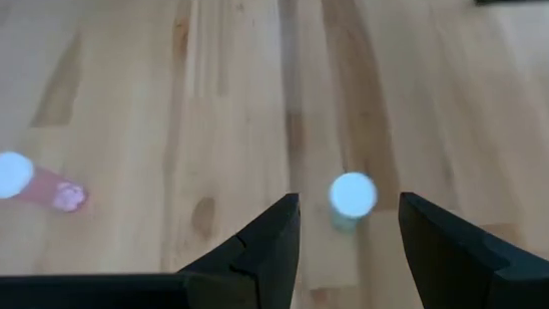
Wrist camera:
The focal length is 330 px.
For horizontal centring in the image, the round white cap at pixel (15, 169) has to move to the right.
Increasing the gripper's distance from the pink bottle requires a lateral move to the right.
